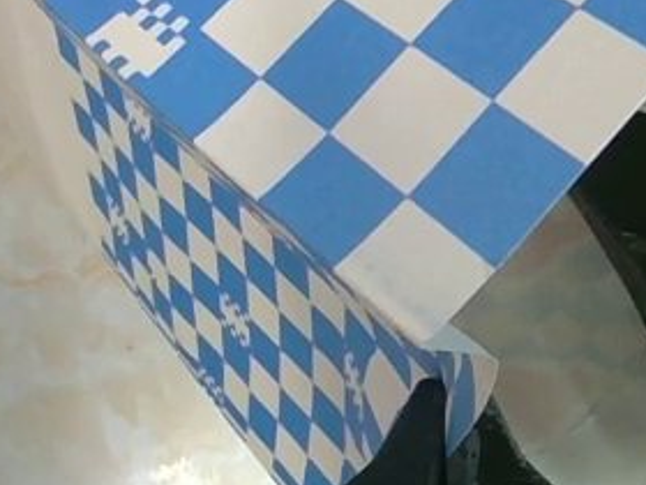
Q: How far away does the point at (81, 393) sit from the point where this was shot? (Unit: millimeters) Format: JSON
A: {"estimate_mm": 364}
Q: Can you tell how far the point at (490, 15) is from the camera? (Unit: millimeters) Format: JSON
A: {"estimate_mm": 122}
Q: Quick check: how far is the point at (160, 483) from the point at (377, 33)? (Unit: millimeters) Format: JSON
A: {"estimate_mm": 273}
